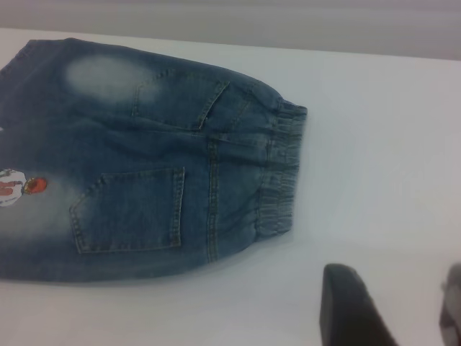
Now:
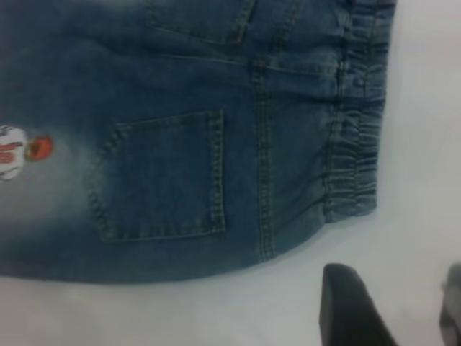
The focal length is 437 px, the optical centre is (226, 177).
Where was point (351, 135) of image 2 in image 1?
[276, 184]
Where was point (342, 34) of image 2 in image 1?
[271, 127]
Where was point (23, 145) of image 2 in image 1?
[22, 183]
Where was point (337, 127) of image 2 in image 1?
[266, 179]
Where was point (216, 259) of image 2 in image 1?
[171, 266]
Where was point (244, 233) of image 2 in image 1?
[195, 247]
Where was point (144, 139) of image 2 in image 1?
[122, 184]
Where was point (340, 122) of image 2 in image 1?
[268, 177]
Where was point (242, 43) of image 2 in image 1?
[202, 128]
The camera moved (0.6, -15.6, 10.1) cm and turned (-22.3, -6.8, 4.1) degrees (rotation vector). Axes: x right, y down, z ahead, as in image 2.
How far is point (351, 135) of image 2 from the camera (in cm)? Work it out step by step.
Same point in image 1: (276, 184)
Lens distortion: small
With the camera's turn undone = (276, 184) rotated by (22.3, 6.8, -4.1) degrees = (330, -2)
Disparity in y = -2 - 135 = -137 px
Pixels from centre = -2 - 177 = -179 px
Depth = (focal length * move down - pixels from centre * move ahead) / disparity = (437 * (-15.6) - (-179) * 10.1) / (-137) = (-6817.2 - (-1807.9)) / (-137) = -5009.3 / (-137) = 36.6 cm
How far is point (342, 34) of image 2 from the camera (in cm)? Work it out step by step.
Same point in image 1: (271, 127)
Lens distortion: small
With the camera's turn undone = (271, 127) rotated by (22.3, 6.8, -4.1) degrees = (324, -73)
Disparity in y = -73 - 34 = -107 px
Pixels from centre = -73 - 177 = -250 px
Depth = (focal length * move down - pixels from centre * move ahead) / disparity = (437 * (-15.6) - (-250) * 10.1) / (-107) = (-6817.2 - (-2525)) / (-107) = -4292.2 / (-107) = 40.1 cm
